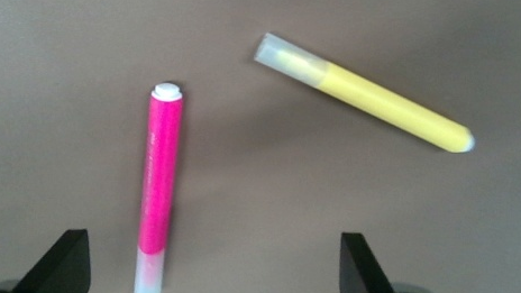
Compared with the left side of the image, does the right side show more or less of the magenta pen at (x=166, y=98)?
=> less
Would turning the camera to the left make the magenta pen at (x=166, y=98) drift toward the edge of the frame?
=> no
